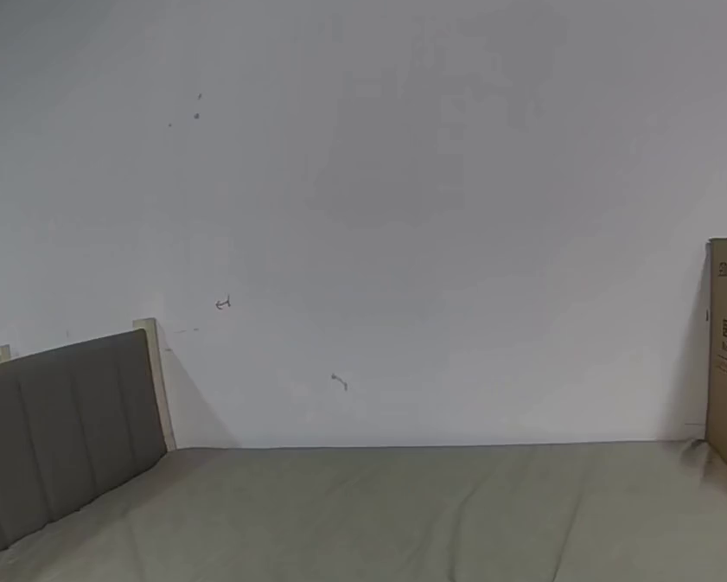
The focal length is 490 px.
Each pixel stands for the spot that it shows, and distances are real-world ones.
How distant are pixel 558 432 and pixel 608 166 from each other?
0.660 m

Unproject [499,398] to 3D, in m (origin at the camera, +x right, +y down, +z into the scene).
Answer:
(0.323, 0.257, 1.132)

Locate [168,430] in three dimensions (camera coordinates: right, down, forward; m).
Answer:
(-0.615, 0.378, 1.433)

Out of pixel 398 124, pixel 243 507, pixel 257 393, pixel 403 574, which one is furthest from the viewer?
pixel 257 393

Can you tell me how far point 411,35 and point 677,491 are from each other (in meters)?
1.225

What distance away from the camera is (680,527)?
1.893 feet

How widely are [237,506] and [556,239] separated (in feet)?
2.978

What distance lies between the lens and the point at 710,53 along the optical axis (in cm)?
93.4

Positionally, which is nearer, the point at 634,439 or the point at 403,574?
the point at 403,574

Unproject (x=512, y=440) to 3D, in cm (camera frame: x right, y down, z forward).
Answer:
(35.6, 36.5, 112.4)

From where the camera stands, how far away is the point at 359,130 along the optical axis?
1.240 m

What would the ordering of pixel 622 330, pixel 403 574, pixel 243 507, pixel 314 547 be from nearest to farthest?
pixel 403 574
pixel 314 547
pixel 243 507
pixel 622 330

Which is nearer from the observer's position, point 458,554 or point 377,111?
point 458,554

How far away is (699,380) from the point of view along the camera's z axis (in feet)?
3.167

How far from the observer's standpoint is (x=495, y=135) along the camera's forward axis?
112.6 centimetres

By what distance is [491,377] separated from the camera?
3.731ft

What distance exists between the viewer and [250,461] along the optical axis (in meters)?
1.209

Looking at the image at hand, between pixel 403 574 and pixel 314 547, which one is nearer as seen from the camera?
pixel 403 574

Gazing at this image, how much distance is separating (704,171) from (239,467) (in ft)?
4.403

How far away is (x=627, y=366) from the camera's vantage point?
1027 millimetres

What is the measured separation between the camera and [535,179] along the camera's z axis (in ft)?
3.600

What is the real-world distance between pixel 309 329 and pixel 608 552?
0.916 m

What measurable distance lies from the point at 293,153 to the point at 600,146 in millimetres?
765
